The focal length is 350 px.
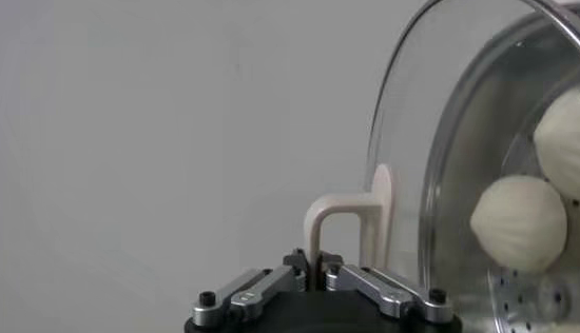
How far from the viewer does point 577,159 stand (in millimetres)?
203

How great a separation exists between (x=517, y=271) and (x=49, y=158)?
672 millimetres

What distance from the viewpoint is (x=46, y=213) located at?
58.6 cm

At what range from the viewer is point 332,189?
0.55 meters

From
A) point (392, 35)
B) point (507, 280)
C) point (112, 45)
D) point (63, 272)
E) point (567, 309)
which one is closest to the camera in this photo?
point (567, 309)

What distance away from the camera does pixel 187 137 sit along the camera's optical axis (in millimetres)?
554

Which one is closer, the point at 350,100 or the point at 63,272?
the point at 350,100

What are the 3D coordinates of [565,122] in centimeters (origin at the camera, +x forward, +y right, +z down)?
(20.8, 16.6, -2.6)

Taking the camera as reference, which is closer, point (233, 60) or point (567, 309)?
point (567, 309)

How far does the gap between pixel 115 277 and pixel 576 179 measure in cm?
63.7

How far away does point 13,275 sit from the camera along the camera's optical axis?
0.60 m

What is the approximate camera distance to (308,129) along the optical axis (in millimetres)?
536

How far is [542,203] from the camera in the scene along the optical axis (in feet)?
0.83

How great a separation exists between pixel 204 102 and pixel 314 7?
0.22m

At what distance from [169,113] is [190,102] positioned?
0.127 feet

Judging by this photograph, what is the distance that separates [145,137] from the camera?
56.0 cm

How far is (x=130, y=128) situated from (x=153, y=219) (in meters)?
0.15

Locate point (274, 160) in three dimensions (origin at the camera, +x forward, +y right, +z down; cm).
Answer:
(54.6, -2.4, -0.9)

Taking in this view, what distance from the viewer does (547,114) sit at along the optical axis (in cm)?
22.4

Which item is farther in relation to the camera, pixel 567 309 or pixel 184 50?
pixel 184 50

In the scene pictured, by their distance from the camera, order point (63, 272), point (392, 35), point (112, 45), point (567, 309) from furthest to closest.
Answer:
1. point (63, 272)
2. point (112, 45)
3. point (392, 35)
4. point (567, 309)

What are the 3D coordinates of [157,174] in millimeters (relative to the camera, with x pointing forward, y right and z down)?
(564, -215, 13)

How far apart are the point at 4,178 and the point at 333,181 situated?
55.3 cm
